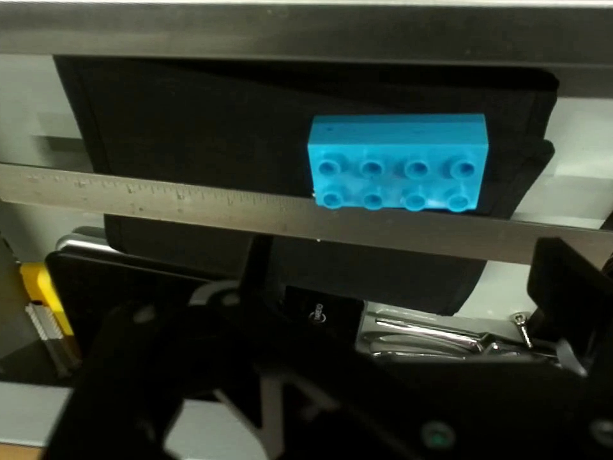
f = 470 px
less depth (the spot at (x=75, y=361) vs the spot at (x=176, y=229)) ... the spot at (x=176, y=229)
the spot at (x=241, y=438) camera depth ... 9.8 in
est. distance the spot at (x=37, y=405) to the metal ruler at (x=216, y=204) ... 6.3 in
distance camera to the metal ruler at (x=216, y=204) ... 9.2 in
